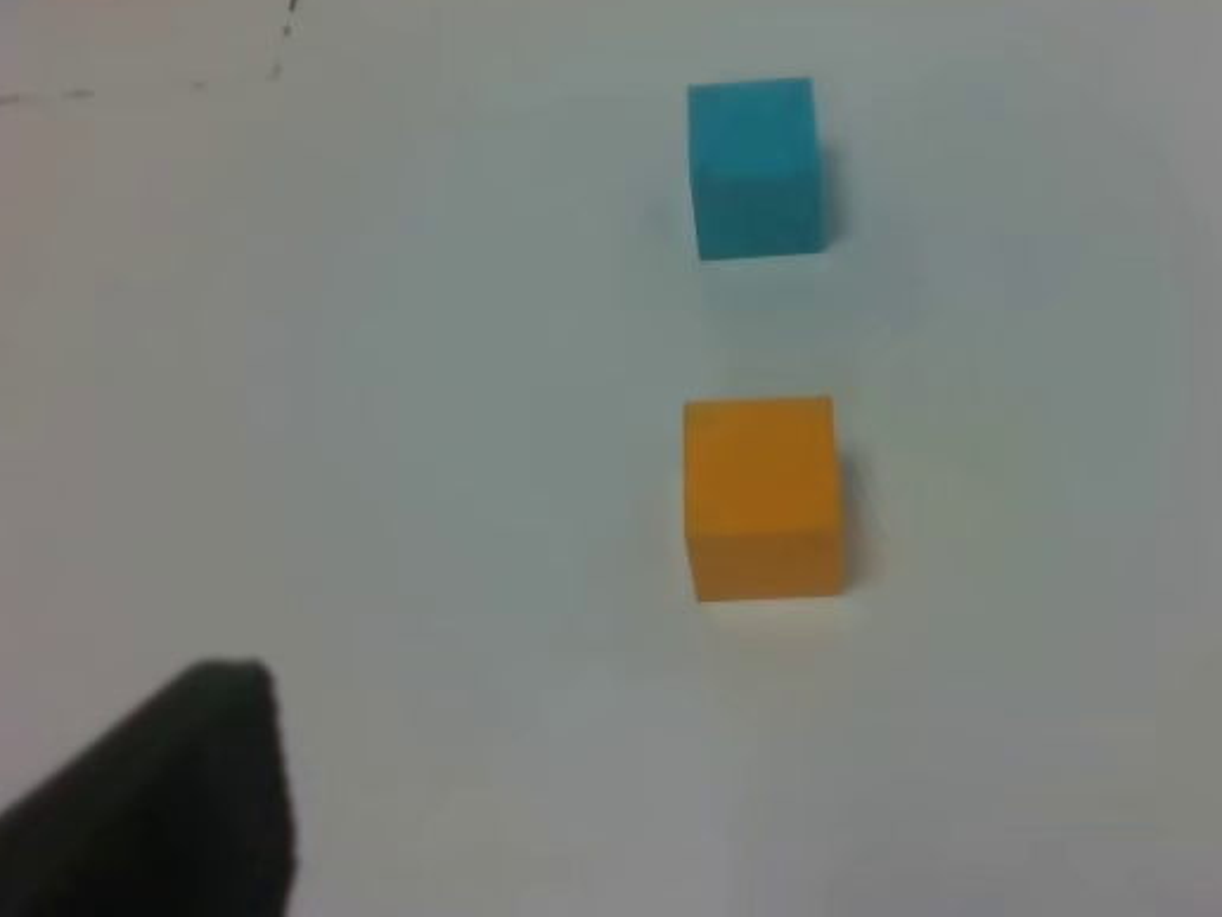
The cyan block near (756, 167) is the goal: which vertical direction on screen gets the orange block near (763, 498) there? up
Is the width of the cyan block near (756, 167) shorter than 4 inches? yep
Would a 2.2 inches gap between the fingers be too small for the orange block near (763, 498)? nope
